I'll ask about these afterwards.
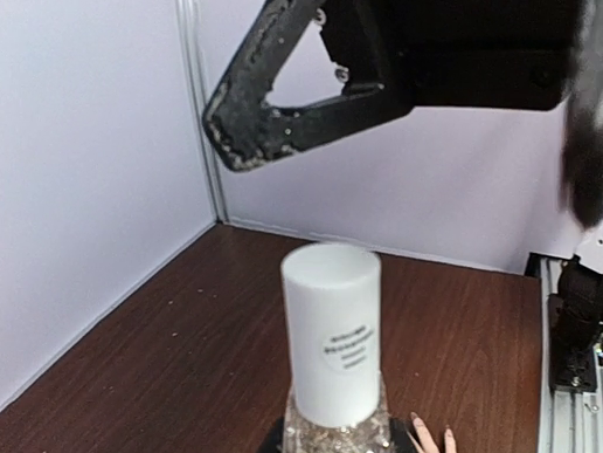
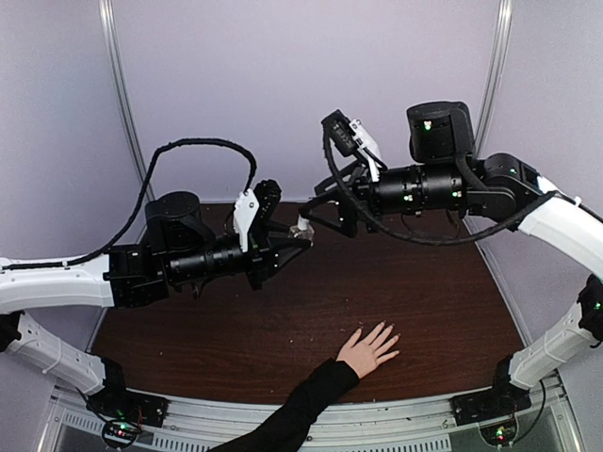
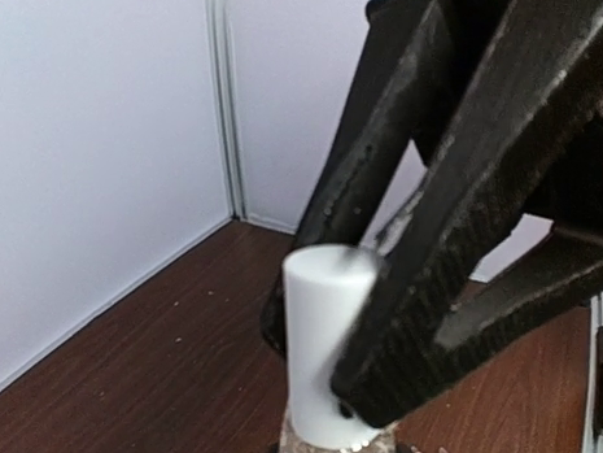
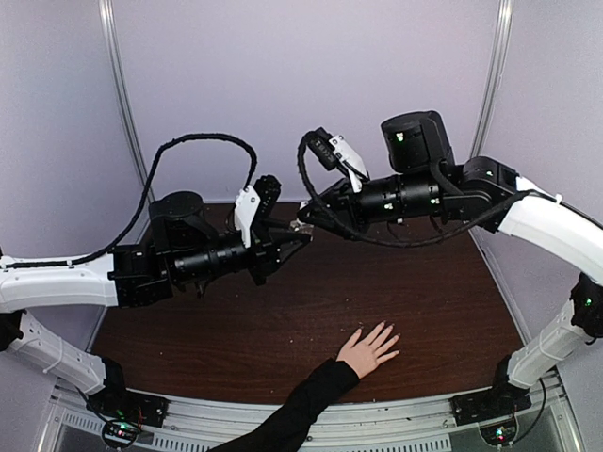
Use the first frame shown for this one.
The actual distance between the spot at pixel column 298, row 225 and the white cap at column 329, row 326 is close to 81 cm.
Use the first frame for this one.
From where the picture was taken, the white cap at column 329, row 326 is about 6 cm away.
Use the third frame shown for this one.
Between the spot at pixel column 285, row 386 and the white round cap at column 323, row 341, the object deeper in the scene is the spot at pixel column 285, row 386.
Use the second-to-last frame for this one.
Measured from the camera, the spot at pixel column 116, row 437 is 45 cm away.
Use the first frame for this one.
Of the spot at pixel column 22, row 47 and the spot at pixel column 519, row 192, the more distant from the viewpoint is the spot at pixel column 519, row 192.
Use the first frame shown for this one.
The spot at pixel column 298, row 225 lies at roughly 87 cm from the camera.
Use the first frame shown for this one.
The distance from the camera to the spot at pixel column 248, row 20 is 70 cm.
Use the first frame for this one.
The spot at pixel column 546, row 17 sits 8 cm from the camera.
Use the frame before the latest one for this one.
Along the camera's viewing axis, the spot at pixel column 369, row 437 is 7 cm out.
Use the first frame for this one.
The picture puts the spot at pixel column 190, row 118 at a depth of 83 cm.
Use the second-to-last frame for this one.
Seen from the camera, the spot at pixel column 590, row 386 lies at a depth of 44 cm.
